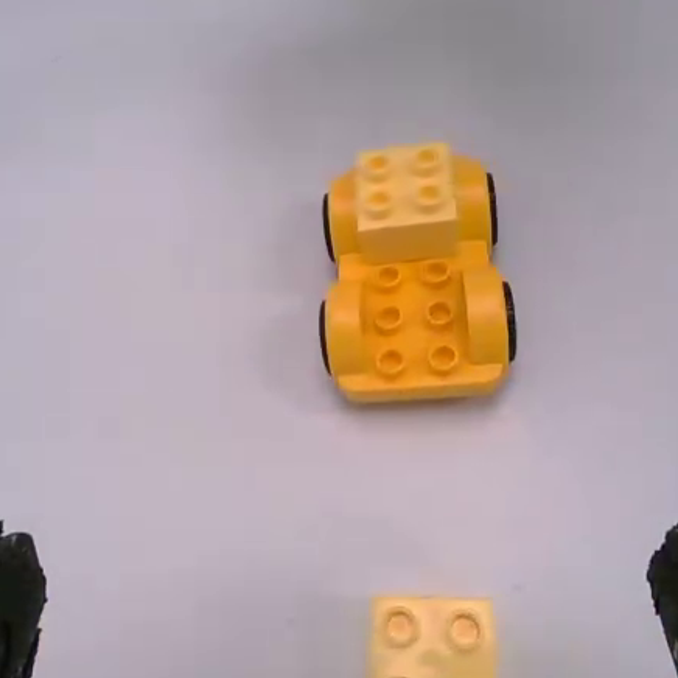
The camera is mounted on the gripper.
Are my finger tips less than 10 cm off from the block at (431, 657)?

Yes.

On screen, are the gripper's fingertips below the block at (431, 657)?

No.

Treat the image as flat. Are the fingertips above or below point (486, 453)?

Below.

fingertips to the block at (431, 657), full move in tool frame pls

2.4 cm right, 6.2 cm down and 3.1 cm forward.

